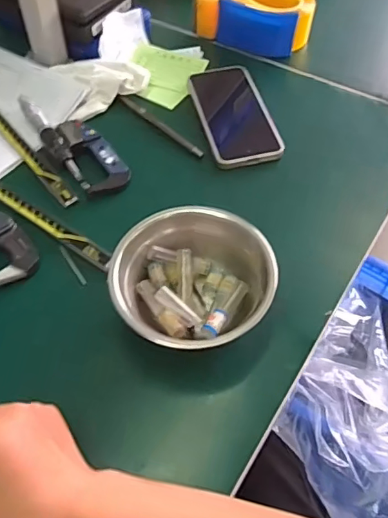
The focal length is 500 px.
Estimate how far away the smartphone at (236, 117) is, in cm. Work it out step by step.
Edge pixels: (217, 68), (254, 165)
Real size parallel to the image plane ~ 11.9 cm
Apparent size = sqrt((254 - 217)**2 + (165 - 68)**2) = 104 px
Distance from the camera = focal length * real size / apparent size = 500 * 11.9 / 104 = 57.2 cm
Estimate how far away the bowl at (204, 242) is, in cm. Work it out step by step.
Edge pixels: (106, 278), (279, 278)
Real size parallel to the image plane ~ 14.5 cm
Apparent size = 279 - 106 = 173 px
Distance from the camera = focal length * real size / apparent size = 500 * 14.5 / 173 = 41.9 cm
